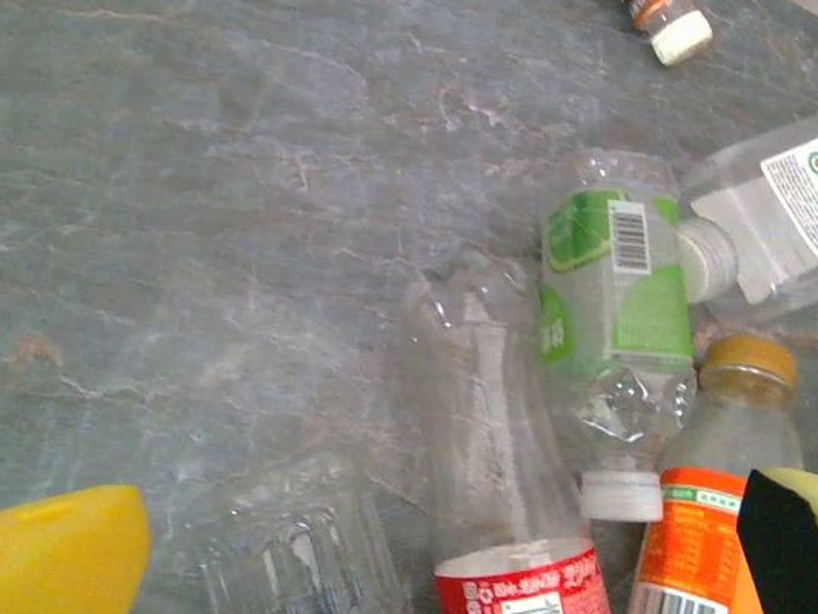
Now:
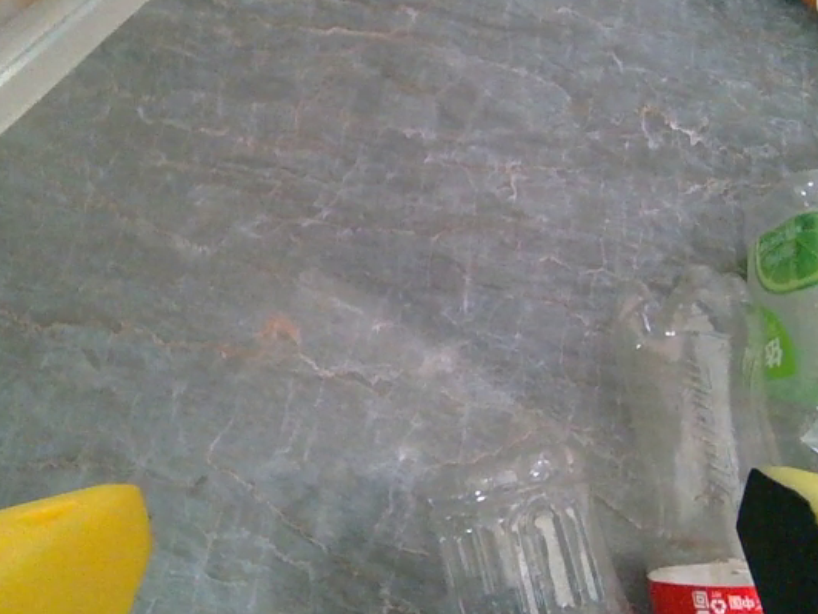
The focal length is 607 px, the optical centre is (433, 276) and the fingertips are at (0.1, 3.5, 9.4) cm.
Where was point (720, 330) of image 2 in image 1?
[494, 315]
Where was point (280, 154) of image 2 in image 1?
[34, 155]
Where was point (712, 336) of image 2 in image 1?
[487, 322]
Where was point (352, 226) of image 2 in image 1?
[123, 231]
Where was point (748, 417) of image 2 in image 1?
[524, 400]
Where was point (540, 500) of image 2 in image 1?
[297, 514]
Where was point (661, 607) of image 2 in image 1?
[444, 600]
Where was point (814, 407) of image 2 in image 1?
[587, 383]
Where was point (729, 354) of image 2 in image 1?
[503, 340]
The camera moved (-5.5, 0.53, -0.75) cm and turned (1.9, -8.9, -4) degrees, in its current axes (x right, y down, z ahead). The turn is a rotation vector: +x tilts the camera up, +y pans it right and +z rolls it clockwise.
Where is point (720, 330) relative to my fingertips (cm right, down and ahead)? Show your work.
In image 1: (494, 315)
Lens distortion: small
With the camera's turn undone = (494, 315) rotated by (-1.9, 8.9, 4) degrees = (588, 344)
Shift in x = 588 - 720 = -132 px
Pixels from centre = 588 - 433 = 155 px
Depth = (focal length * move right - pixels from centre * move ahead) / shift = (607 * (-5.5) - 155 * (-0.75)) / (-132) = (-3338.5 - (-116.25)) / (-132) = -3222.25 / (-132) = 24.4 cm
Right of the camera = (x - centre x) * depth / focal length = (720 - 433) * 24.4 / 607 = 11.5 cm
Down from the camera = (y - centre y) * depth / focal length = (330 - 276) * 24.4 / 607 = 2.2 cm
Offset = (right, down, depth) - fingertips = (11.5, 2.2, 24.4) - (0.1, 3.5, 9.4) = (11.4, -1.3, 15.0) cm
Would the fingertips close on that exact spot? no
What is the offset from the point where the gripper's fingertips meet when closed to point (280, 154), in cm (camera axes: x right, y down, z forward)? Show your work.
In image 1: (34, 155)
Lens distortion: small
With the camera's turn undone = (34, 155) rotated by (-1.9, 8.9, 4) degrees = (167, 163)
Shift in x = 167 - 280 = -113 px
Pixels from centre = 167 - 433 = -266 px
Depth = (focal length * move right - pixels from centre * move ahead) / shift = (607 * (-5.5) - (-266) * (-0.75)) / (-113) = (-3338.5 - 199.5) / (-113) = -3538 / (-113) = 31.3 cm
Right of the camera = (x - centre x) * depth / focal length = (280 - 433) * 31.3 / 607 = -7.9 cm
Down from the camera = (y - centre y) * depth / focal length = (154 - 276) * 31.3 / 607 = -6.3 cm
Offset = (right, down, depth) - fingertips = (-7.9, -6.3, 31.3) - (0.1, 3.5, 9.4) = (-8.0, -9.8, 21.9) cm
Would the fingertips close on that exact spot? no
